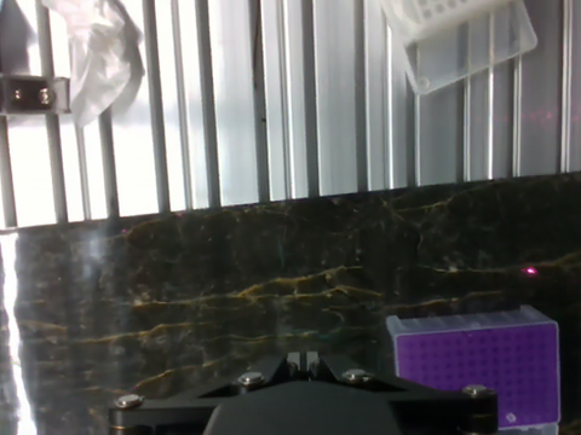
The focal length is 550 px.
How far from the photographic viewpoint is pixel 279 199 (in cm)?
42.7

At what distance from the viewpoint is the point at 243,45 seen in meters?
0.41

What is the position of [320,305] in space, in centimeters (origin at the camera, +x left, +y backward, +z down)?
(-2.4, -43.7, 7.0)

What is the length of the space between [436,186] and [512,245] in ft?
0.26

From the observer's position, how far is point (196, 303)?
17.23 inches

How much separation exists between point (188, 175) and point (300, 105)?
0.335 feet

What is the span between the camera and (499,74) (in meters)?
0.41

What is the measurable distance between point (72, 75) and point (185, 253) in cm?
15.4

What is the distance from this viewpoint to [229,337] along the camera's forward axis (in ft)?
1.45

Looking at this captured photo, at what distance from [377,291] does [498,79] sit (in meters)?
0.19

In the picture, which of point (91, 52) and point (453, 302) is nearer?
point (91, 52)

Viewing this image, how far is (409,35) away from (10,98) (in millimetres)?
286

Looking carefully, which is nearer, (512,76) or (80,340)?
(512,76)

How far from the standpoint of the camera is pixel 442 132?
419 millimetres

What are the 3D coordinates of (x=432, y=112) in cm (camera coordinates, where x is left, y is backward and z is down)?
(-11.0, -41.7, -8.1)

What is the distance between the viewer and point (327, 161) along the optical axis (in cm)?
42.3

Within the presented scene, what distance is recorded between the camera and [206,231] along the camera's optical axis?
43.0cm

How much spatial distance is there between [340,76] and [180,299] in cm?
21.4

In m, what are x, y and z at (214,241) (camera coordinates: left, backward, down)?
(0.059, -0.431, 0.018)

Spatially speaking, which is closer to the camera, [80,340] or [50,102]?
[50,102]

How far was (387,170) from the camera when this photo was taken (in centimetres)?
42.4
